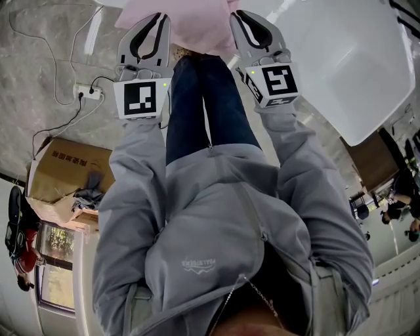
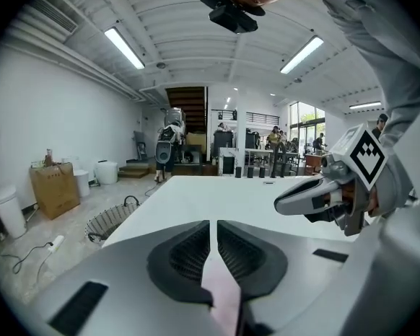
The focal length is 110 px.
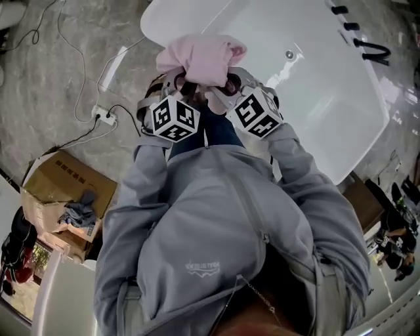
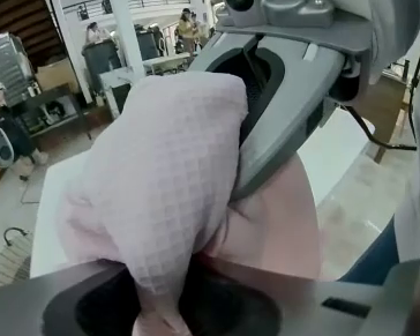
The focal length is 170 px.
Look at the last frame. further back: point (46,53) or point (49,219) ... Point (46,53).
